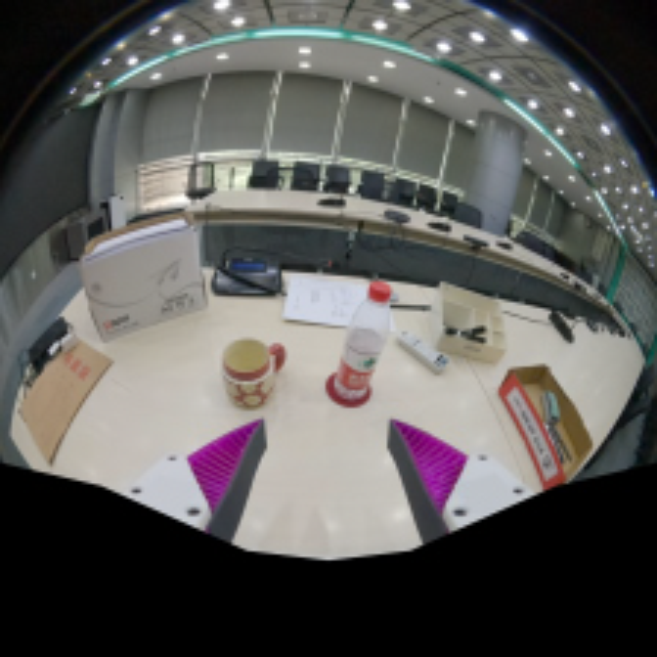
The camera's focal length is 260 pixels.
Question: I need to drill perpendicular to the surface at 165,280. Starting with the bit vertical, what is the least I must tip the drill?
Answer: 89 degrees

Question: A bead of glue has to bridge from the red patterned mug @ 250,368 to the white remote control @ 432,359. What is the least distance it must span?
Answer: 28 cm

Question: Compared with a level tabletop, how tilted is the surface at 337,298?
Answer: 3 degrees

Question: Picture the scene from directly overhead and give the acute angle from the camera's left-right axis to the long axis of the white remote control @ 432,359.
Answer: 45 degrees

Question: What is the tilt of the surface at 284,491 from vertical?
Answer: 90 degrees

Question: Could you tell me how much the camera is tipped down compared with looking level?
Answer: 38 degrees

